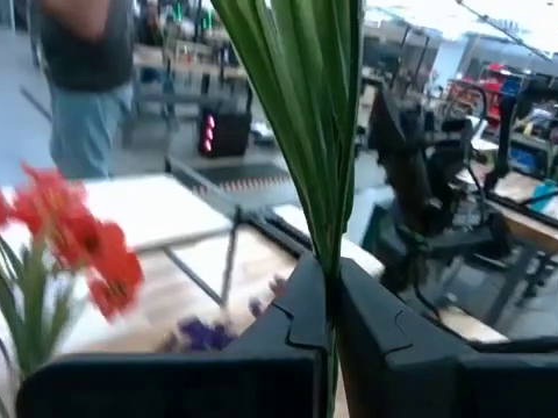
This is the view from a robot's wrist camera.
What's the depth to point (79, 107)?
1.42 meters, roughly.
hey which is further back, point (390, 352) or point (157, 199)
That's point (157, 199).
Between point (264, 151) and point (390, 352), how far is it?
Somewhere around 4.28 meters.
